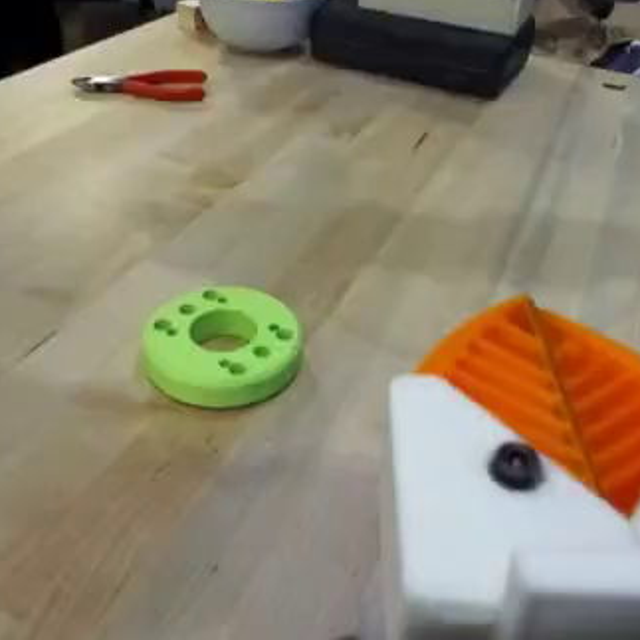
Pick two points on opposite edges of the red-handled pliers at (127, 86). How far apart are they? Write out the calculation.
Real size ≈ 12.3 cm
Edge pixels: (76, 86), (199, 86)
Size in pixels = 199 - 76 = 123 px
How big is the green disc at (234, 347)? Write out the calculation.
Real size ≈ 8.6 cm
Edge pixels: (143, 347), (302, 347)
Size in pixels = 302 - 143 = 159 px
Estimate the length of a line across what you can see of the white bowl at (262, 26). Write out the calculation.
Real size ≈ 13.1 cm
Edge pixels: (201, 8), (316, 8)
Size in pixels = 316 - 201 = 115 px
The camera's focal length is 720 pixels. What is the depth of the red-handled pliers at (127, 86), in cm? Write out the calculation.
Distance from the camera = focal length · real size / size in pixels = 720 · 12.3 / 123 = 72.0 cm
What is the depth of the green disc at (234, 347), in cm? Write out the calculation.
Distance from the camera = focal length · real size / size in pixels = 720 · 8.6 / 159 = 38.9 cm
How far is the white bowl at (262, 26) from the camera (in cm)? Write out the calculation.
Distance from the camera = focal length · real size / size in pixels = 720 · 13.1 / 115 = 82.0 cm
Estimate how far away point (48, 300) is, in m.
0.450
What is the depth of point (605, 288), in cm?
51.3
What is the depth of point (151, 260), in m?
0.495
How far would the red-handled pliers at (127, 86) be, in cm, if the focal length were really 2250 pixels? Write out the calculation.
Distance from the camera = focal length · real size / size in pixels = 2250 · 12.3 / 123 = 225.0 cm
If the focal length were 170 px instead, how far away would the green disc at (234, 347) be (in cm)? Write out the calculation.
Distance from the camera = focal length · real size / size in pixels = 170 · 8.6 / 159 = 9.2 cm
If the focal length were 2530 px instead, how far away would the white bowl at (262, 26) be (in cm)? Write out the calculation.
Distance from the camera = focal length · real size / size in pixels = 2530 · 13.1 / 115 = 288.2 cm
